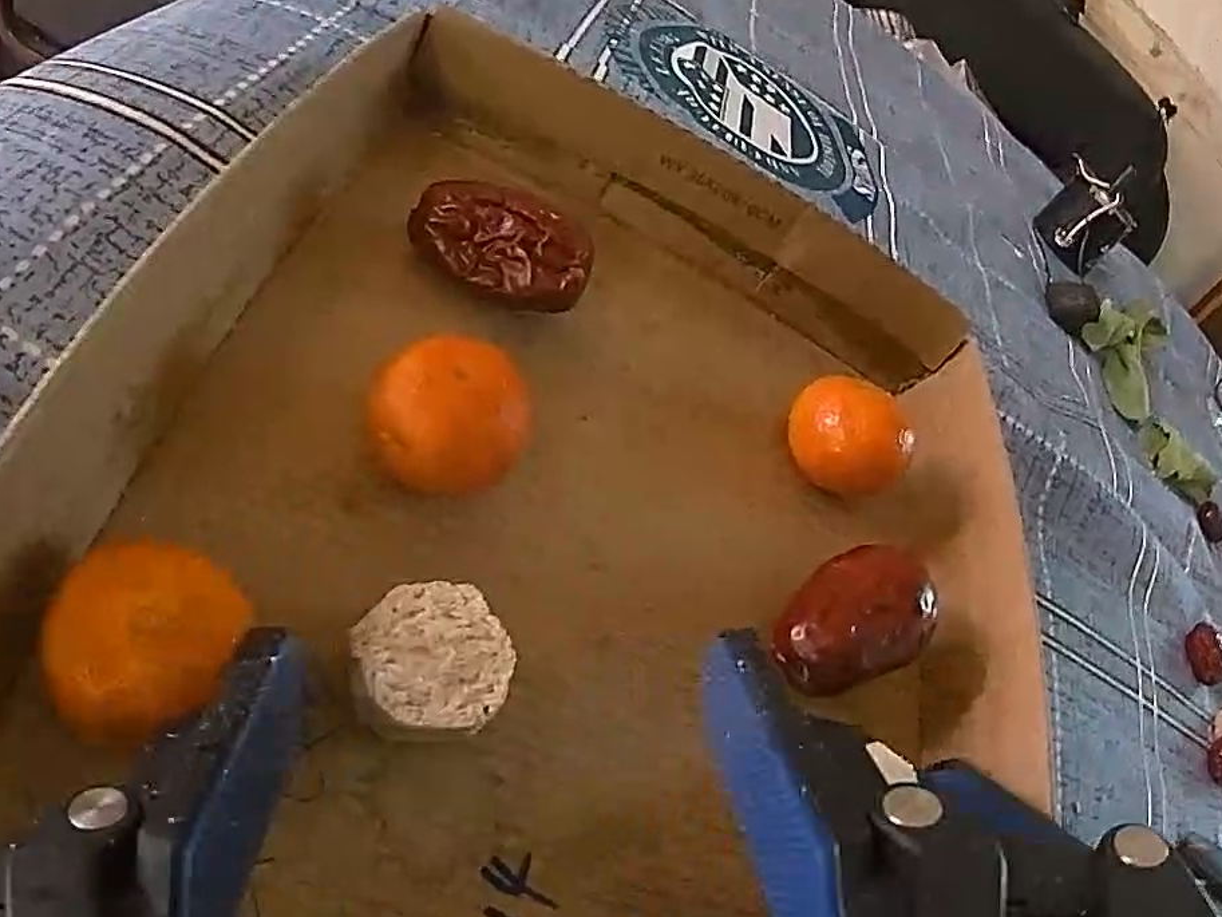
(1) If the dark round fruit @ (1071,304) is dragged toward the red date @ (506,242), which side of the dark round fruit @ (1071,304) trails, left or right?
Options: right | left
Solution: right
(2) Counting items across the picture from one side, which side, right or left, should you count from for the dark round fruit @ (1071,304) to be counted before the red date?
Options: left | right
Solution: right
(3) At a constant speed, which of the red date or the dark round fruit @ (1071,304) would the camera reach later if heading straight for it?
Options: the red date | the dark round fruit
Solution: the dark round fruit
